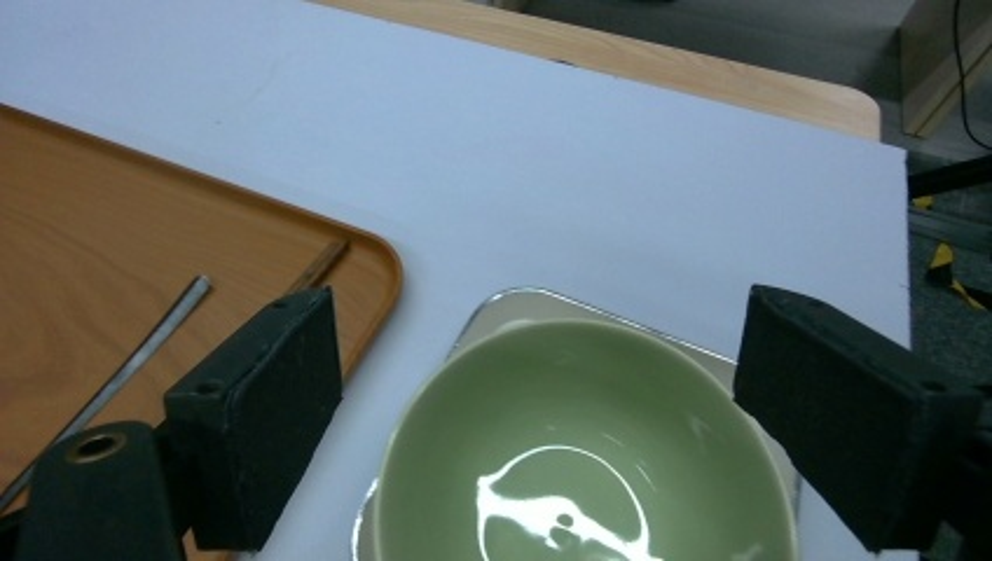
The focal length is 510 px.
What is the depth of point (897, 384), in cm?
6.4
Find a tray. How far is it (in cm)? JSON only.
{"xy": [118, 223], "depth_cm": 29.5}
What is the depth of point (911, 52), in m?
1.390
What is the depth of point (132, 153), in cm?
31.7
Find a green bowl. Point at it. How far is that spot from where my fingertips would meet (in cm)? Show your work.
Where the fingertips would meet: at (535, 309), depth ≈ 11.2 cm
Green bowl: at (576, 449), depth ≈ 20.8 cm
Forward = object depth - fingertip depth = 20.8 - 11.2 = 9.6 cm
Right of the fingertips ≈ 2.5 cm
Down from the fingertips ≈ 6.3 cm
Straight-line distance = √(forward² + right² + down²) = √(9.6² + 2.5² + 6.3²) = 11.8 cm
